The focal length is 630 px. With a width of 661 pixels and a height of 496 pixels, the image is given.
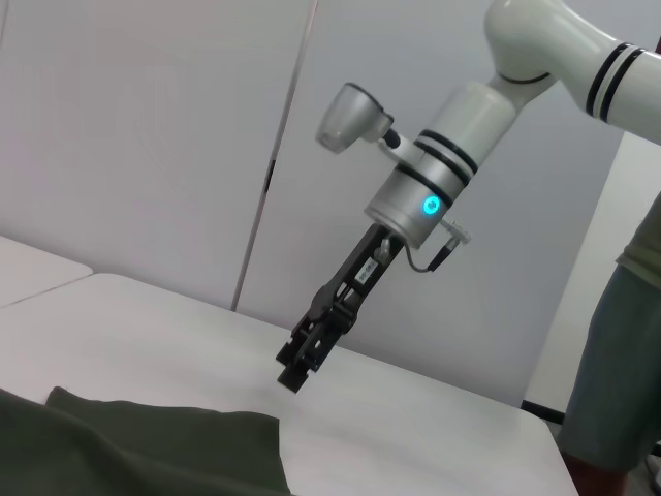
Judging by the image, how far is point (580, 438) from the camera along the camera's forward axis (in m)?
1.031

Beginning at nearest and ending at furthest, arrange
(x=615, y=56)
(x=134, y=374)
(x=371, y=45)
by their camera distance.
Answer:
(x=615, y=56) → (x=134, y=374) → (x=371, y=45)

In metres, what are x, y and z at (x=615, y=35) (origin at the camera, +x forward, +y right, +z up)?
(0.690, 0.317, 0.235)

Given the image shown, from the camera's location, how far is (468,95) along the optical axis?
1.577ft

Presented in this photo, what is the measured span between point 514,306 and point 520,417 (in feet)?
0.427

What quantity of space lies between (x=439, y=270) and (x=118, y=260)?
0.408 metres

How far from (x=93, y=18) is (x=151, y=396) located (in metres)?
0.481

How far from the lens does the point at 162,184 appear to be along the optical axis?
2.586 feet

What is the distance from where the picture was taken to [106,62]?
77.0 centimetres

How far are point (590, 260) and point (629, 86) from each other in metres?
1.838

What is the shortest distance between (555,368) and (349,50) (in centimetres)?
177.9

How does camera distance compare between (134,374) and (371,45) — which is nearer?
(134,374)

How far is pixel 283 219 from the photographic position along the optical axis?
77.6 cm

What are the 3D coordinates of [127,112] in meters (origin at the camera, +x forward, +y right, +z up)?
(0.778, -0.240, 0.171)

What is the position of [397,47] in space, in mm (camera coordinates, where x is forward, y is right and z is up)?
(723, 84, 234)

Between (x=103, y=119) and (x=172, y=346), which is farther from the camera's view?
(x=103, y=119)

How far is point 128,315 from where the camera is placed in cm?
69.0

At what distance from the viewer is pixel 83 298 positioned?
2.295 feet

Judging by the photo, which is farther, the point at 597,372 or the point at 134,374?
the point at 597,372

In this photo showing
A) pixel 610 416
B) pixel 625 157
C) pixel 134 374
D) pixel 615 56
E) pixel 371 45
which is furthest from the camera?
pixel 625 157

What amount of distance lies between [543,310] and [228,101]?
45.4cm

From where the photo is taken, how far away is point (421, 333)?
779 millimetres

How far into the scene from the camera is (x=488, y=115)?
0.473 meters
